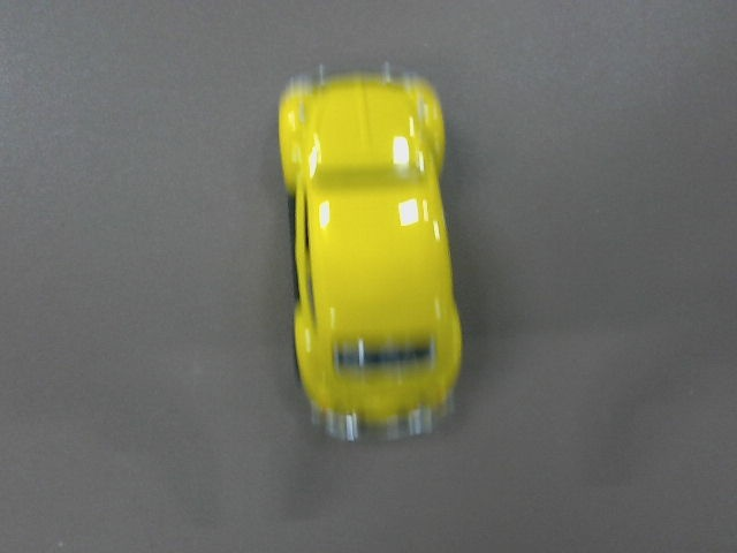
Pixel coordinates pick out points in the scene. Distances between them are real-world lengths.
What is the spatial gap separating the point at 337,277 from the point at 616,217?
0.106 metres

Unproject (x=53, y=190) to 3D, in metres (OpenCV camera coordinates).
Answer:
(-0.098, -0.027, 0.166)

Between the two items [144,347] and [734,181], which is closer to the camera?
[144,347]

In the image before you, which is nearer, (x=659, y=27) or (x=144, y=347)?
(x=144, y=347)

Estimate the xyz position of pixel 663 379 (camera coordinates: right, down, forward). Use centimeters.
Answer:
(10.0, 3.4, 18.1)

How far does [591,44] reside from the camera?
0.614 feet

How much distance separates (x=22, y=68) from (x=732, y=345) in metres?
0.252

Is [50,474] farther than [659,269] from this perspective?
No

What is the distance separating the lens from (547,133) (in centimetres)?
18.3

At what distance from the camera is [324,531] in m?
0.167

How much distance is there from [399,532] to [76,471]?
0.101 metres

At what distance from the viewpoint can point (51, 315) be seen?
164 mm

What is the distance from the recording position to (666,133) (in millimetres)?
187

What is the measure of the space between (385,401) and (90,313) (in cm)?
9.5

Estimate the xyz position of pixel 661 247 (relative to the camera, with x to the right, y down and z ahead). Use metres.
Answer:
(0.101, -0.011, 0.184)

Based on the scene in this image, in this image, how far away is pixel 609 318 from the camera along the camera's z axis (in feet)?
0.592

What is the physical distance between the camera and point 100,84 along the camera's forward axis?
17.0 cm

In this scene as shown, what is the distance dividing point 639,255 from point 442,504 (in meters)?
0.107

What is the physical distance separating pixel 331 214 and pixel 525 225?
0.246 feet

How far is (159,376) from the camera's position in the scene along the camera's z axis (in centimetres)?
16.5

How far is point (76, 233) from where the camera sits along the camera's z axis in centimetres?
16.6
